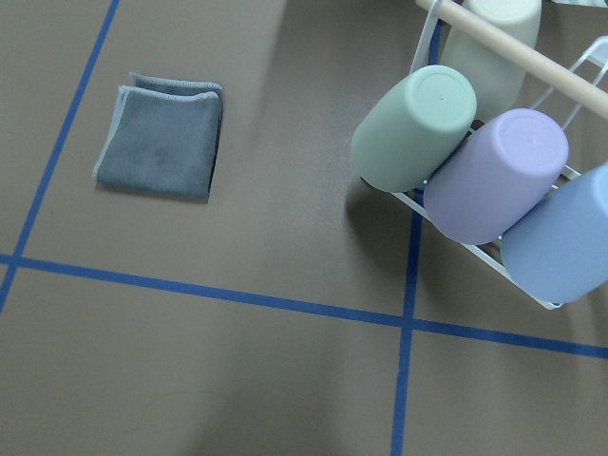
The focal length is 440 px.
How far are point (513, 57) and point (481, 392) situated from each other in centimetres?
28.1

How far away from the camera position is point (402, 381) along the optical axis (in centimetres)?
39.9

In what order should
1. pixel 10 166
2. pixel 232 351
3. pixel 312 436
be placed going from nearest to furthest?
1. pixel 312 436
2. pixel 232 351
3. pixel 10 166

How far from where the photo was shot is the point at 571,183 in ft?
1.006

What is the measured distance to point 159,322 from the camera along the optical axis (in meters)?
0.427

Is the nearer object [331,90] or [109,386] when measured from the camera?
[109,386]

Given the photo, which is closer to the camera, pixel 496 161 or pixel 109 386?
pixel 496 161

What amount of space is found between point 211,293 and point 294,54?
0.291m

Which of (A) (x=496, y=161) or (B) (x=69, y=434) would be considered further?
(B) (x=69, y=434)

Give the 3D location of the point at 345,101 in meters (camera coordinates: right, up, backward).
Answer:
(0.045, 0.141, -0.492)

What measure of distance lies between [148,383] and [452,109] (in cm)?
35.3

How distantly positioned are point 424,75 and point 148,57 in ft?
1.181

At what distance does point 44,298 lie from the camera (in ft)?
1.441

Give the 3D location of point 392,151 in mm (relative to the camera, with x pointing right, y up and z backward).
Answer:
(68, 58, -341)

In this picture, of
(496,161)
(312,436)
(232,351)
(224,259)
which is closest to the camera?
(496,161)

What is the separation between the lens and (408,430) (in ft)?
1.266

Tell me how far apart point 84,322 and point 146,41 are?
0.336 meters

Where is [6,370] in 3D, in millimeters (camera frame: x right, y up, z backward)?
(-287, -139, -419)

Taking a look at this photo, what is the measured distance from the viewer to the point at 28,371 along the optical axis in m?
0.418

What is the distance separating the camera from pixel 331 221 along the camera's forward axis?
44.9 cm

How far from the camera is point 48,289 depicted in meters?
0.442

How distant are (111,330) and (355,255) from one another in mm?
249

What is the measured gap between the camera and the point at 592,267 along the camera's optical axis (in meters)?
0.301
